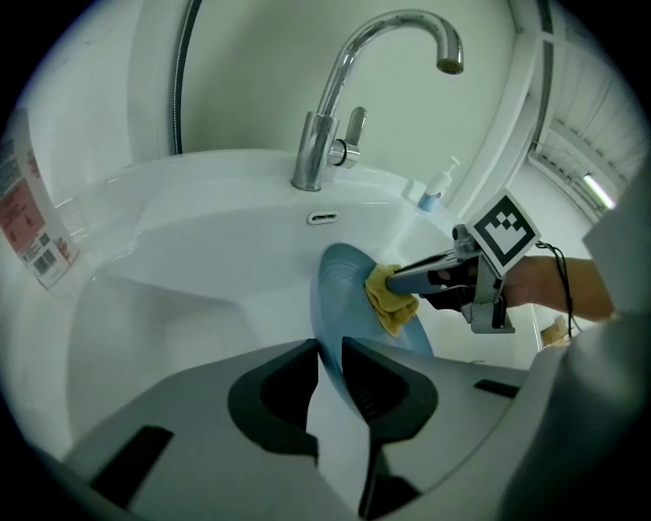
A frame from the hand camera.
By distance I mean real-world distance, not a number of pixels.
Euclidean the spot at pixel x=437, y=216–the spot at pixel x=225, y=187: 52 cm.
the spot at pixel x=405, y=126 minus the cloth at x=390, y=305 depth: 21 cm.
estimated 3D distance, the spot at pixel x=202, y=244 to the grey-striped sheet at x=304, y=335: Not in the image.
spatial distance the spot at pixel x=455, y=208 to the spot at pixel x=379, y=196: 115 cm.
